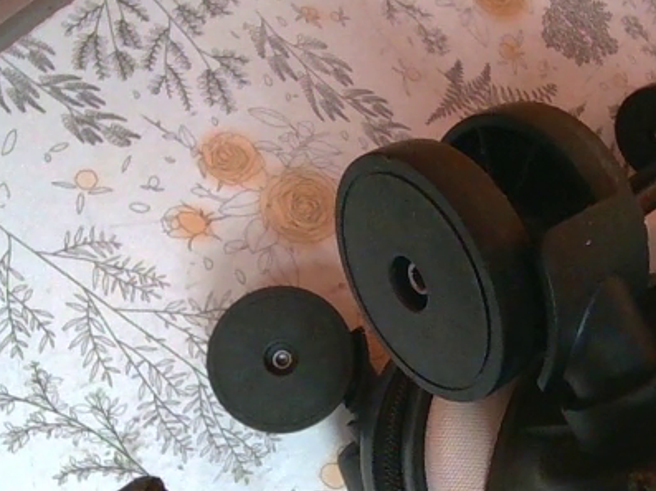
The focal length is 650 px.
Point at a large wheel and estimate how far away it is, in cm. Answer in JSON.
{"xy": [433, 280], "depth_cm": 14.0}
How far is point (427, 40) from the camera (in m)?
0.369
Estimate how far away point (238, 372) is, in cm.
25.1
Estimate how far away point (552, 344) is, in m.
0.128
